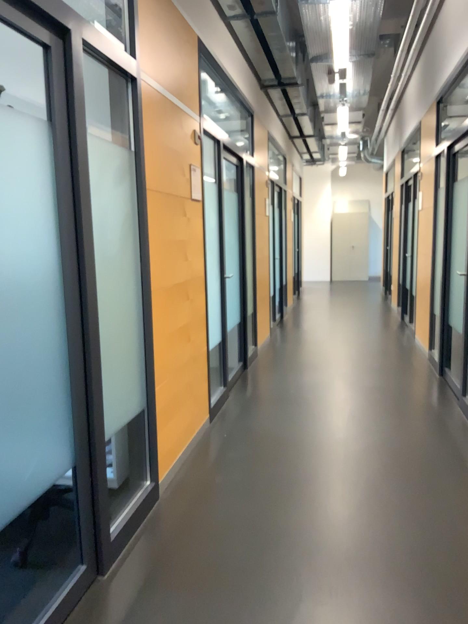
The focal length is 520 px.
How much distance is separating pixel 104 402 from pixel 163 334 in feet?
2.00

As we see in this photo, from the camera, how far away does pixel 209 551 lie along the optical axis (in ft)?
7.40

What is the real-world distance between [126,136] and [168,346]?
1113 mm

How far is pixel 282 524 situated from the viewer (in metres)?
2.45

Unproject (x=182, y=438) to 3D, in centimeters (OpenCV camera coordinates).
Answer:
(-32, 79, 323)

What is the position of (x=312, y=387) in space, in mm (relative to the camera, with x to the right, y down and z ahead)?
(670, 674, 4566)

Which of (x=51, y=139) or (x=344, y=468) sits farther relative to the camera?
(x=344, y=468)

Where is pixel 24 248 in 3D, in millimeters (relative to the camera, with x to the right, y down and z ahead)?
(-661, -193, 1647)

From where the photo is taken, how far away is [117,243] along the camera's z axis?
2.42 meters

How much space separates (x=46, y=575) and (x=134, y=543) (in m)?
0.38

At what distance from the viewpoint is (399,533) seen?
2.35 meters

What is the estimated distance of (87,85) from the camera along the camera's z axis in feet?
6.59

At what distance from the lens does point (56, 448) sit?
6.04ft

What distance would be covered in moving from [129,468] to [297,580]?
3.78ft

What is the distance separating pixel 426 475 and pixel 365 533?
0.72m

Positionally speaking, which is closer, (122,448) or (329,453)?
(122,448)

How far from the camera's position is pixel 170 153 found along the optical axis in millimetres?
2893

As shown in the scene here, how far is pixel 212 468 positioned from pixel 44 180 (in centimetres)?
193

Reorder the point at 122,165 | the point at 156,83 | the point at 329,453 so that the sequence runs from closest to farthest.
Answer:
the point at 122,165
the point at 156,83
the point at 329,453

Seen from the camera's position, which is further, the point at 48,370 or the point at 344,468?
the point at 344,468

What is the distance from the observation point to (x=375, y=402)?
13.6 feet

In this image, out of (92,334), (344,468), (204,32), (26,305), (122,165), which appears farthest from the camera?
(204,32)

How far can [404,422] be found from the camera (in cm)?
371
